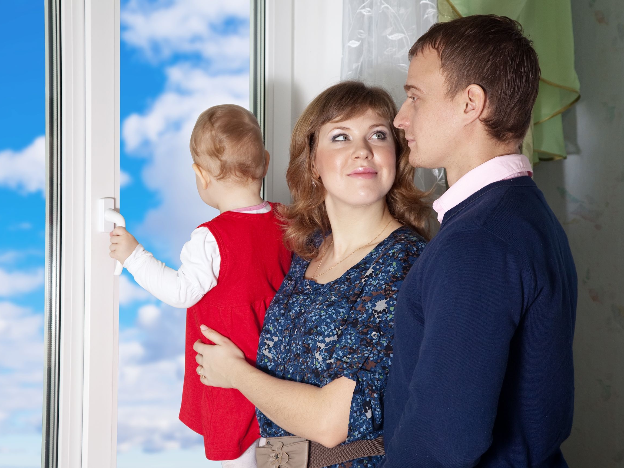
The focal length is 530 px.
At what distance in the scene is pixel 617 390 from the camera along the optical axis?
6.61 ft

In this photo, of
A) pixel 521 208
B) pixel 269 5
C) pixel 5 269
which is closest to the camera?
pixel 521 208

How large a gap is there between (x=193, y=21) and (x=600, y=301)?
5.96 feet

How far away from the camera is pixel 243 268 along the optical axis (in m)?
1.36

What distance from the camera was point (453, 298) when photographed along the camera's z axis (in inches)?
28.5

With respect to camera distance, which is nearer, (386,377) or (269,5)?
(386,377)

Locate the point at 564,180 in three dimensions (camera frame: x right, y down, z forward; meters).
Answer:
(1.05, -0.22, 2.20)

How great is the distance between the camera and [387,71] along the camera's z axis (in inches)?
63.9

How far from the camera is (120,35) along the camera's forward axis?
143 centimetres

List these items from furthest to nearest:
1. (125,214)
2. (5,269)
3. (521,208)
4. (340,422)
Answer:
(125,214) → (5,269) → (340,422) → (521,208)

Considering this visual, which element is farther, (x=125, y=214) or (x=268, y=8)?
(x=268, y=8)

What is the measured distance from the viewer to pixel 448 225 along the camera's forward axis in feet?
2.69

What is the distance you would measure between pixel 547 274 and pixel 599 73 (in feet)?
5.55

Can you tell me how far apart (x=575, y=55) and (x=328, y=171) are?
1.45 metres

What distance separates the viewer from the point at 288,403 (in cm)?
111

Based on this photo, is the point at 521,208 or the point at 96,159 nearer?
the point at 521,208

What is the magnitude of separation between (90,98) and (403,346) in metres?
1.01

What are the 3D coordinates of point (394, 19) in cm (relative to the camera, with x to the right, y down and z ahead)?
(25, -66, 162)

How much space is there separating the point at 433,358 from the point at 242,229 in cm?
75

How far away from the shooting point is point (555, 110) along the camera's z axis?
1.93 meters

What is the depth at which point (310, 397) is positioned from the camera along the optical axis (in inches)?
42.2

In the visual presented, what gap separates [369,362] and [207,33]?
1212 millimetres

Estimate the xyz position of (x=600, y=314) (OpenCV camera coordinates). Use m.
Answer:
(1.13, 0.31, 2.07)
